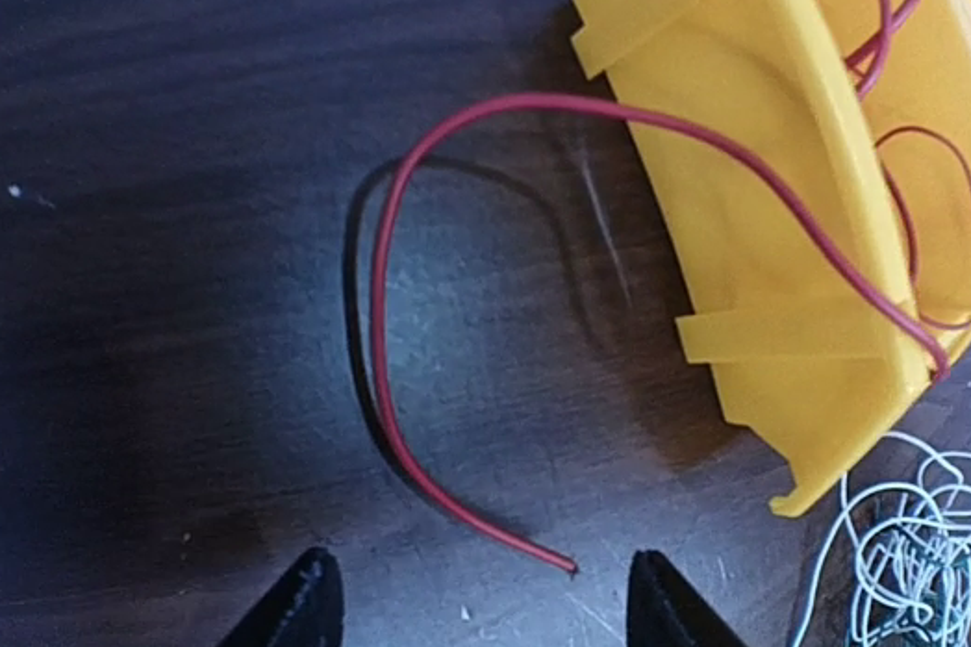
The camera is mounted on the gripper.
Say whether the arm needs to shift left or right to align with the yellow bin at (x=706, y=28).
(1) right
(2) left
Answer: 1
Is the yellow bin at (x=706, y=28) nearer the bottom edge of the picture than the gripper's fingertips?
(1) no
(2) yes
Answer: 1
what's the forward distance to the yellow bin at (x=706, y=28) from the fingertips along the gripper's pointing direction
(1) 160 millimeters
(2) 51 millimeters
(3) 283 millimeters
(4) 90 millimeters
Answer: 4
